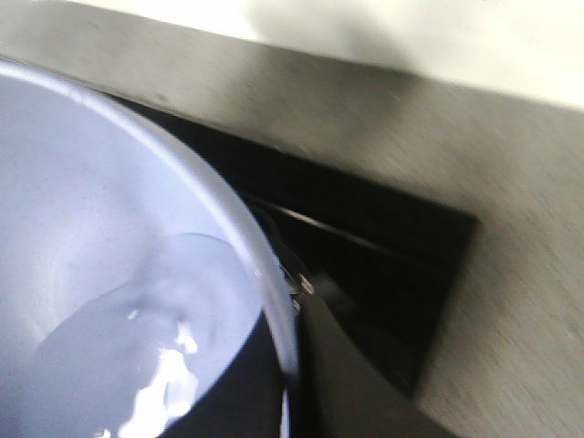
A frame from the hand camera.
Q1. Estimate depth: the light blue bowl located at (90,220). Give it in millimeters. No need to be exact. Return JSON.
A1. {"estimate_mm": 148}

Q2. How far from the camera would you say the spot at (307,163) is (millimeters)? No need to be exact. Return JSON.
A2. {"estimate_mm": 397}

Q3. Estimate how far from the lens the spot at (146,240) is. Give it in millimeters. No need to be exact. Return JSON.
A3. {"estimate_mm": 148}

